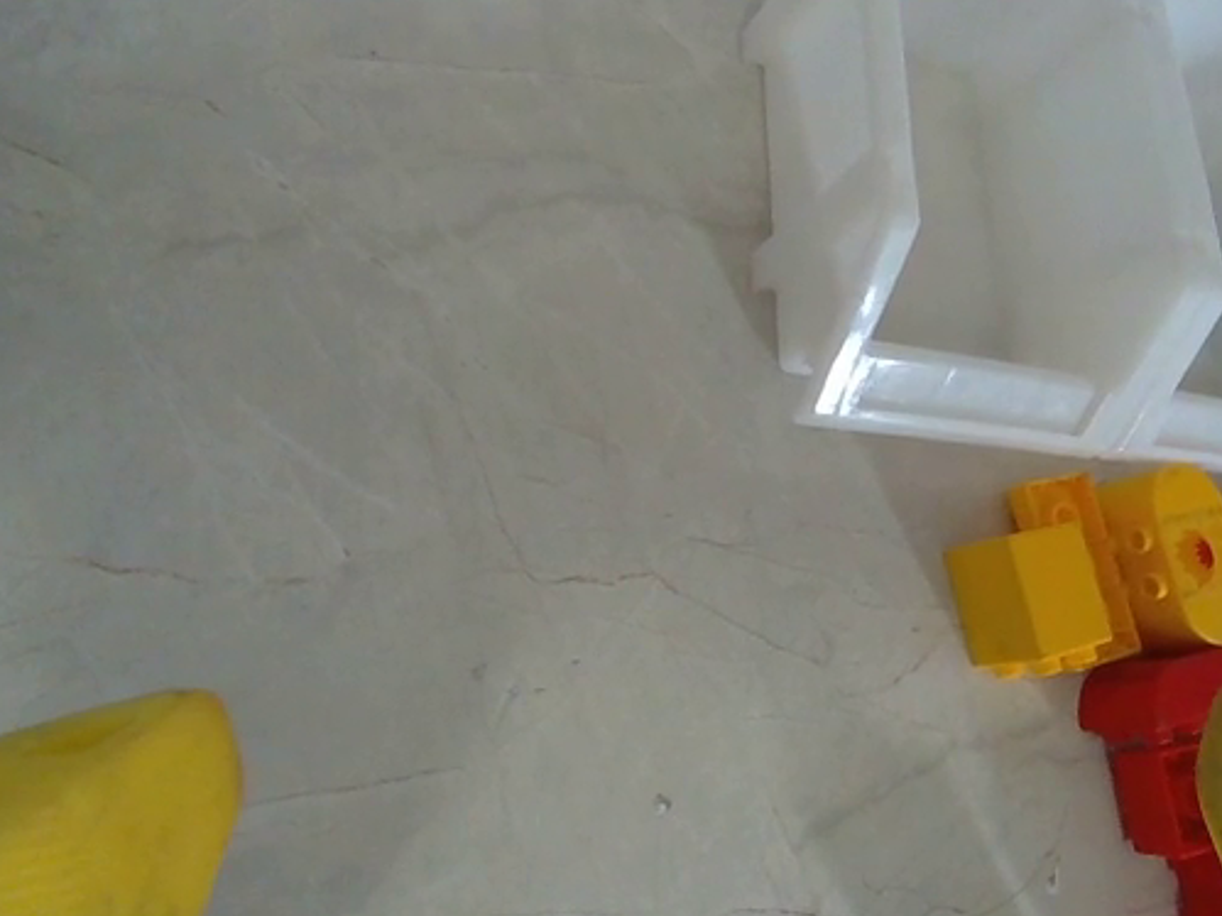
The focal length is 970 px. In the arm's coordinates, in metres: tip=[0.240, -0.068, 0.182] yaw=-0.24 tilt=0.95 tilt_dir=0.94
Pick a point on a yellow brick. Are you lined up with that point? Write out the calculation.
Yellow brick: at (1029, 606)
Where the gripper would land if lowered straight down: (391, 765)
Error right in the image ≈ 0.175 m
Error up in the image ≈ 0.044 m
Image right, in the arm's axes = (cos(yaw), sin(yaw)) = (cos(-0.24), sin(-0.24)) = (0.971, -0.238)
Image up, in the arm's axes = (-sin(yaw), cos(yaw)) = (0.238, 0.971)
Move = error right × image right + error up × image up = 0.175 × (0.971, -0.238) + 0.044 × (0.238, 0.971) = (0.180, 0.001) m
New position = tip + move = (0.240, -0.068) + (0.180, 0.001) = (0.420, -0.067) m
Distance to move = √(0.180² + 0.001²) = 0.180 m
Lined up (within 0.02 m)? 0.180 ≥ 0.02, so no
